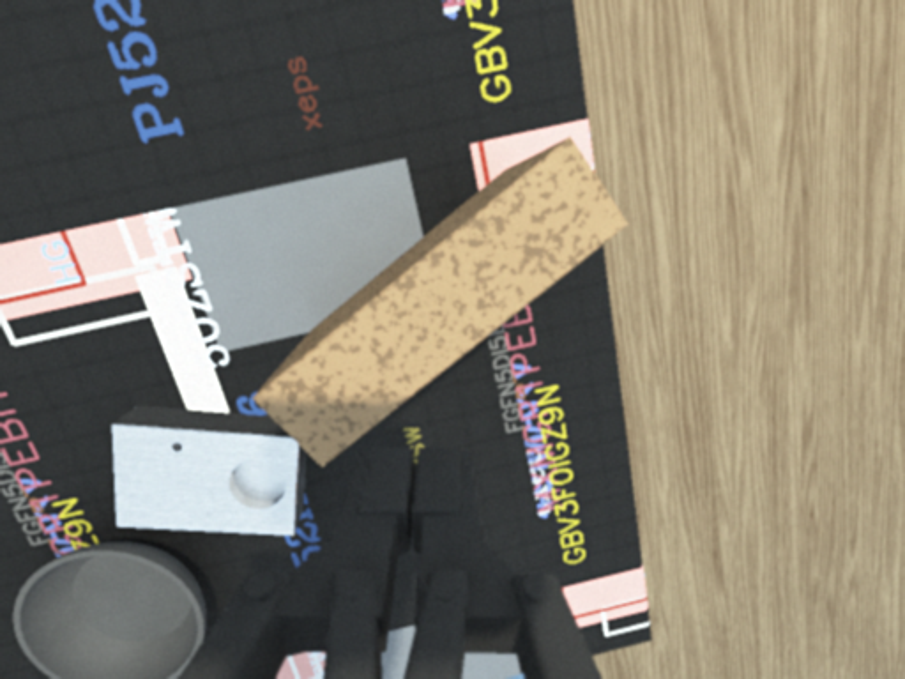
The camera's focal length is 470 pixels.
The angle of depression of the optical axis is 75 degrees.
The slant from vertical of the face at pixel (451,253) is 89 degrees.
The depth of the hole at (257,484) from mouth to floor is 0.7 cm.
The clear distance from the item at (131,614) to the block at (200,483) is 1.1 cm.
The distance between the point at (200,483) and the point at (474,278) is 18.2 cm.
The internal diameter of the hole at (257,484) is 2.8 cm.
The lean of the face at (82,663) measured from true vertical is 26 degrees.
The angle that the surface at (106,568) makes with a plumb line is 90 degrees.
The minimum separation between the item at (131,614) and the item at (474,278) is 13.3 cm.
